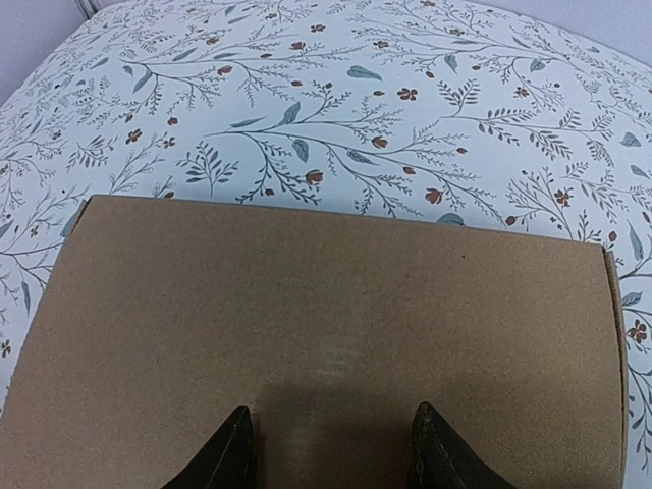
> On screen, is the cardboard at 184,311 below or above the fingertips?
above
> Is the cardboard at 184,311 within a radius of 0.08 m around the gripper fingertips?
yes
